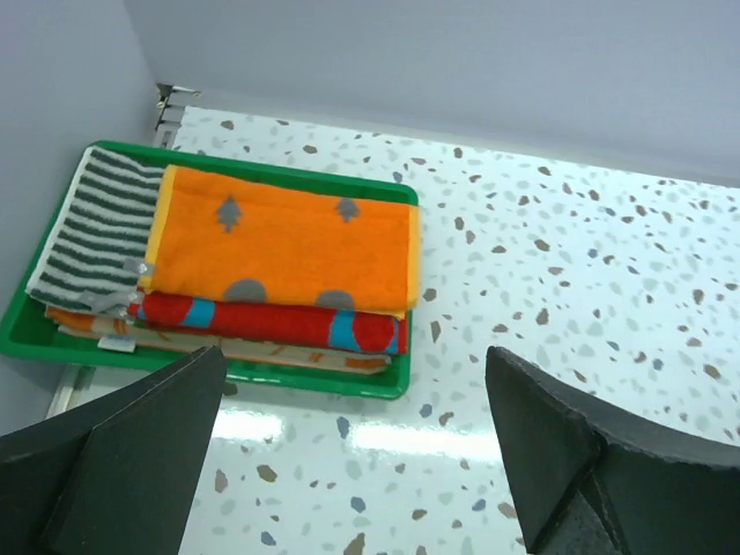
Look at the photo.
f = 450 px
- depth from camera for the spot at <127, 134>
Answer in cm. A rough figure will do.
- 58 centimetres
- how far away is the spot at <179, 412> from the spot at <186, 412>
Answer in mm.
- 5 millimetres
